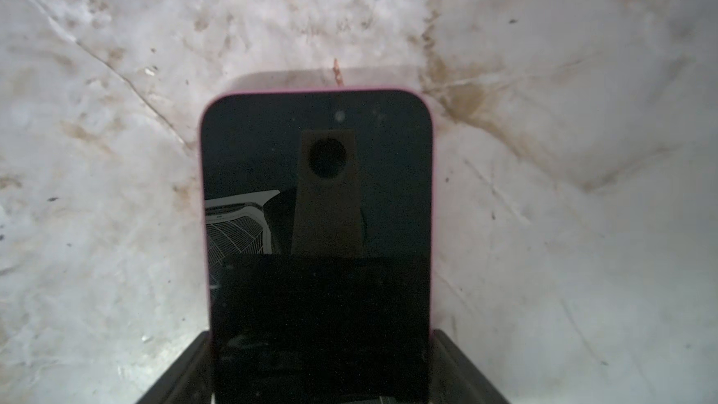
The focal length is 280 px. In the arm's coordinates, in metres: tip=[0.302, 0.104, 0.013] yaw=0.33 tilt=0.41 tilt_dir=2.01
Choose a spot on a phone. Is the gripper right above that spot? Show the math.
Phone: at (307, 264)
Where the gripper would land: (320, 345)
Error right in the picture: about -0.004 m
Error up in the picture: about 0.028 m
Picture right, in the arm's axes = (cos(yaw), sin(yaw)) = (cos(0.33), sin(0.33)) = (0.946, 0.324)
Picture up, in the arm's axes = (-sin(yaw), cos(yaw)) = (-0.324, 0.946)
Move = error right * picture right + error up * picture up = -0.004 * (0.946, 0.324) + 0.028 * (-0.324, 0.946) = (-0.013, 0.025) m
Goal = tip + move = (0.302, 0.104) + (-0.013, 0.025) = (0.289, 0.129) m
Distance to move = sqrt((-0.013)^2 + 0.025^2) = 0.028 m
Lined up (within 0.02 m)? 0.028 >= 0.02, so no
